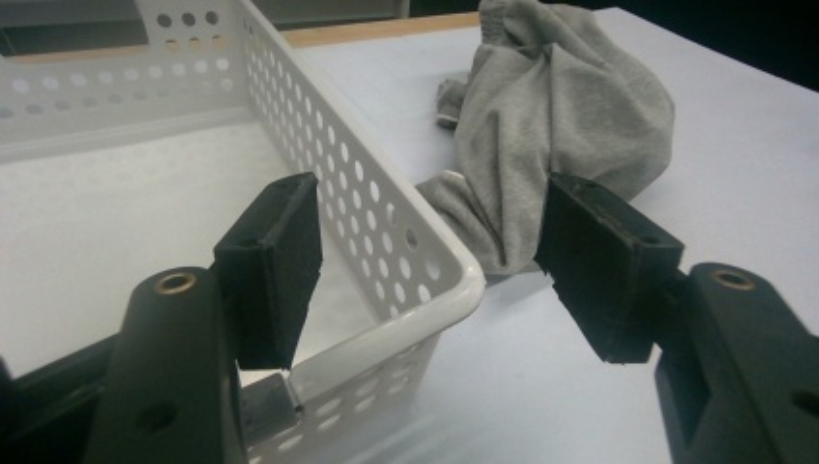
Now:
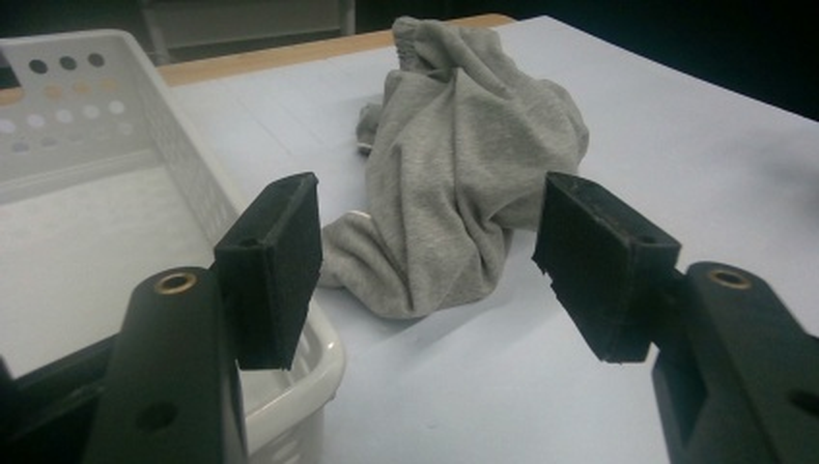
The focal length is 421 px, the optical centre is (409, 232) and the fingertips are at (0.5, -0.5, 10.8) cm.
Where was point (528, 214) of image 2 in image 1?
[616, 187]
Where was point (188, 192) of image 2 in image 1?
[287, 146]
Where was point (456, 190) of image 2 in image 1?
[552, 156]
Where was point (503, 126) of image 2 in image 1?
[603, 97]
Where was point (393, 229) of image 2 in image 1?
[487, 189]
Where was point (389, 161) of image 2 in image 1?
[483, 127]
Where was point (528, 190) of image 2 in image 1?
[623, 161]
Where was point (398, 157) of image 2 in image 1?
[495, 122]
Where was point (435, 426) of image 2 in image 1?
[521, 375]
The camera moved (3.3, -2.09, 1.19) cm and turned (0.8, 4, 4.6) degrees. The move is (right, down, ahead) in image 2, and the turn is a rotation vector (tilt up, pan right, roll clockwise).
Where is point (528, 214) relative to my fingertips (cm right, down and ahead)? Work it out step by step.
Same point in image 1: (616, 187)
Lens distortion: small
Corrected for the turn = (616, 187) rotated by (-0.8, -4, -4.6) degrees = (577, 179)
Disparity in x = 577 - 528 = 49 px
Pixels from centre = 577 - 409 = 168 px
Depth = (focal length * move right - pixels from centre * move ahead) / disparity = (421 * 3.3 - 168 * 1.19) / 49 = (1389.3 - 199.92) / 49 = 1189.38 / 49 = 24.3 cm
Right of the camera = (x - centre x) * depth / focal length = (528 - 409) * 24.3 / 421 = 6.9 cm
Down from the camera = (y - centre y) * depth / focal length = (214 - 232) * 24.3 / 421 = -1.0 cm
From the fingertips = (right, down, depth) - fingertips = (6.9, -1.0, 24.3) - (0.5, -0.5, 10.8) = (6.4, -0.5, 13.5) cm
Is that point where the fingertips would close? no
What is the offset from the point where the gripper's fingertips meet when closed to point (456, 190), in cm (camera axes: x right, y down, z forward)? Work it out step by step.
Same point in image 1: (552, 156)
Lens distortion: small
Corrected for the turn = (552, 156) rotated by (-0.8, -4, -4.6) degrees = (514, 154)
Disparity in x = 514 - 456 = 58 px
Pixels from centre = 514 - 409 = 105 px
Depth = (focal length * move right - pixels from centre * move ahead) / disparity = (421 * 3.3 - 105 * 1.19) / 58 = (1389.3 - 124.95) / 58 = 1264.35 / 58 = 21.8 cm
Right of the camera = (x - centre x) * depth / focal length = (456 - 409) * 21.8 / 421 = 2.4 cm
Down from the camera = (y - centre y) * depth / focal length = (190 - 232) * 21.8 / 421 = -2.2 cm
From the fingertips = (right, down, depth) - fingertips = (2.4, -2.2, 21.8) - (0.5, -0.5, 10.8) = (1.9, -1.7, 11.0) cm
Is that point where the fingertips would close? no
